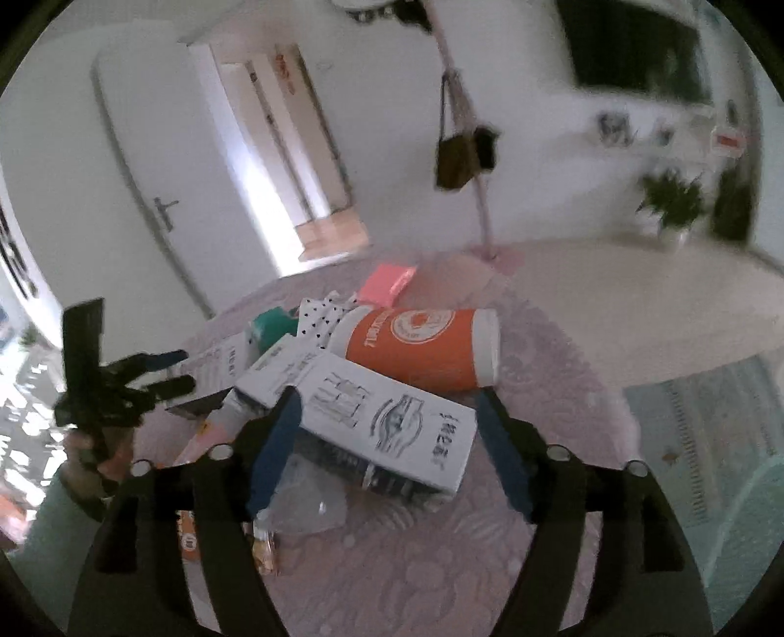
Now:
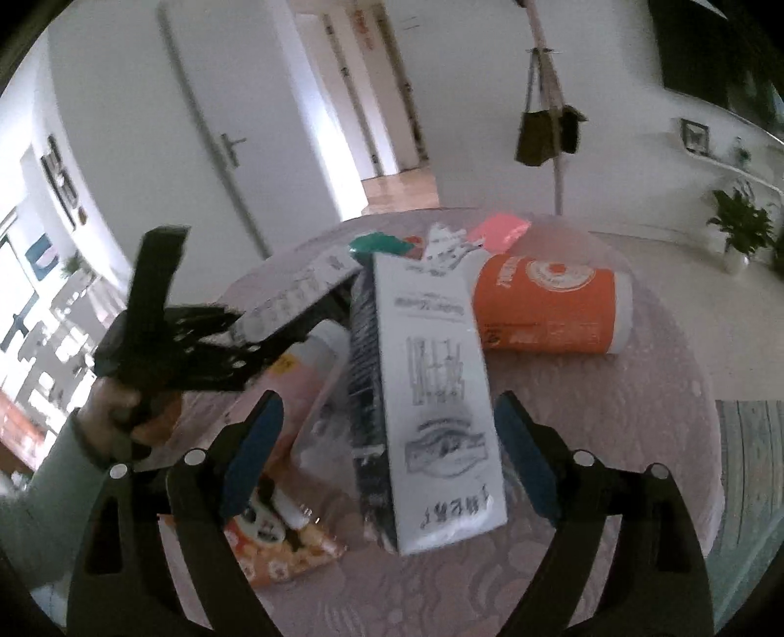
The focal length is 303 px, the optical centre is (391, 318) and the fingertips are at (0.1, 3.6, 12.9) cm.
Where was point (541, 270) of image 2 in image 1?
[403, 325]
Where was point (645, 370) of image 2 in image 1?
[529, 393]
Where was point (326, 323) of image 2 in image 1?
[231, 394]
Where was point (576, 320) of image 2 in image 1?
[437, 366]
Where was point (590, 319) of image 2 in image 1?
[450, 363]
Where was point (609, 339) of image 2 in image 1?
[473, 377]
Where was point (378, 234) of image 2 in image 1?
[273, 308]
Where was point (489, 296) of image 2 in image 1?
[359, 356]
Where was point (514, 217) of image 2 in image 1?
[400, 264]
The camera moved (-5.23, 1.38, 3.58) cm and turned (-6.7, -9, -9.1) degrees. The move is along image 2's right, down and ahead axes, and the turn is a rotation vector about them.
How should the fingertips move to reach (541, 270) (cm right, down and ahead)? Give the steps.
Match in image 1: (403, 325)
Lens distortion: too large to triangulate
Depth: about 17.7 cm
Right of the camera: about 9.7 cm
Down from the camera: about -3.1 cm
Offset = (right, down, depth) - fingertips = (9.7, -3.1, 17.7) - (0.1, 3.6, 12.9) = (9.6, -6.7, 4.8) cm
If I closed now, would that point be between the fingertips? no
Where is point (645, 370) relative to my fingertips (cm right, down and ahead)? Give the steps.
Match in image 1: (529, 393)
Lens distortion: too large to triangulate
Depth: about 14.7 cm
Right of the camera: about 16.9 cm
Down from the camera: about 3.4 cm
Offset = (right, down, depth) - fingertips = (16.9, 3.4, 14.7) - (0.1, 3.6, 12.9) = (16.8, -0.2, 1.8) cm
If I closed now, would that point be between the fingertips? no
